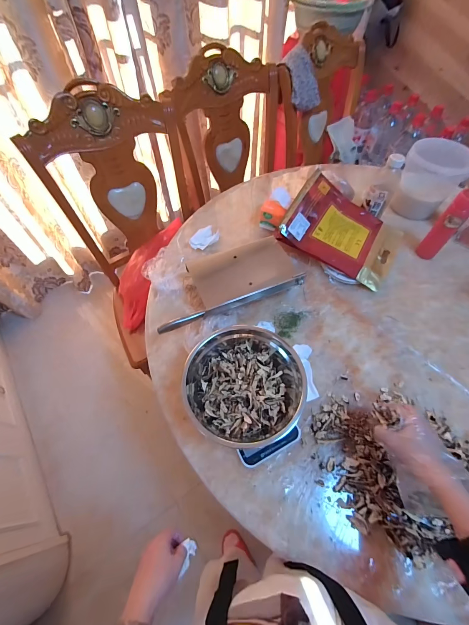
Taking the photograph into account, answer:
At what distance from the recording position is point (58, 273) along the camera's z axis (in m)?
1.658

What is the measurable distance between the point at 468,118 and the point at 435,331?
142.6cm

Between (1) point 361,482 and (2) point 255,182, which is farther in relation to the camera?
(2) point 255,182

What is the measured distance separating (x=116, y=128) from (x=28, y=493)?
4.489ft

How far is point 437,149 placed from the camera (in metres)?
0.807

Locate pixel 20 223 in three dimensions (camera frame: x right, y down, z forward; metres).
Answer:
(-1.044, -0.432, 1.341)

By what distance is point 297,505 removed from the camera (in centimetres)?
51.7

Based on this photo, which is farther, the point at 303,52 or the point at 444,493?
the point at 303,52

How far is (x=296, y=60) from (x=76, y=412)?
1.772m

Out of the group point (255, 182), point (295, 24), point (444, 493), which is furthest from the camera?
point (295, 24)

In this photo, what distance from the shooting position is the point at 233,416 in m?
0.542

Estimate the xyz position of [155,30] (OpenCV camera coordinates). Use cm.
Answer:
(-31.3, -112.1, 109.5)

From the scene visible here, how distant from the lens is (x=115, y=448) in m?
1.280

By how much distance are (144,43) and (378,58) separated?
1.407 metres

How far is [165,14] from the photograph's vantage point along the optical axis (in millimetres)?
1058

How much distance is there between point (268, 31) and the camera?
1.321 m

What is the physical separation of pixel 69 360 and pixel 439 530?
1.582m

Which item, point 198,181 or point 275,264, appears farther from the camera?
point 198,181

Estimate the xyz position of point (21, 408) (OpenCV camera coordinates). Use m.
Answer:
(-1.010, 0.455, 1.308)

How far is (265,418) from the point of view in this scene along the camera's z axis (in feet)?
1.745

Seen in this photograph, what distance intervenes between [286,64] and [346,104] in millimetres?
498

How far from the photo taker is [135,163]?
0.978 meters

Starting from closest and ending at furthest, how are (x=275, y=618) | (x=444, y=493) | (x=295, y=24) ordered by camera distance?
(x=275, y=618) < (x=444, y=493) < (x=295, y=24)
